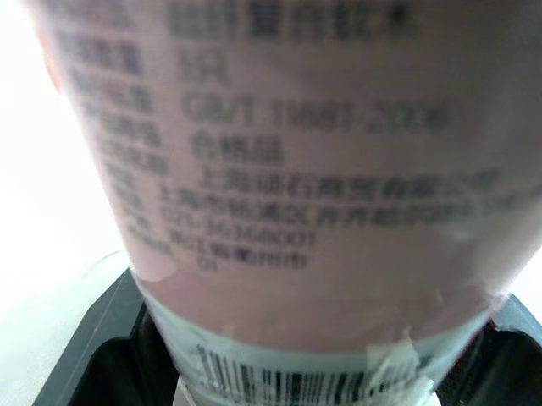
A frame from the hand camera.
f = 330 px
1. which one is more distant the surface at (174,359) or the surface at (242,140)
A) the surface at (174,359)
B) the surface at (242,140)
A)
2. which one is more distant the surface at (523,312) or the surface at (442,62)
A) the surface at (442,62)
B) the surface at (523,312)
B)
3. how far away is the surface at (511,244) from the camera in this shot
A) 5 millimetres
B) 53 millimetres
C) 11 millimetres
D) 24 millimetres
B)
4. What is the distance between the camera and the surface at (481,339)?
A) 280 millimetres
B) 61 millimetres
C) 130 millimetres
D) 602 millimetres
B)
5. Tell me the distance from the viewpoint to the surface at (429,230).
A) 28 millimetres
B) 47 millimetres
B)
6. What is the Euclidean distance between the surface at (511,244) and the surface at (429,230)?
18 millimetres
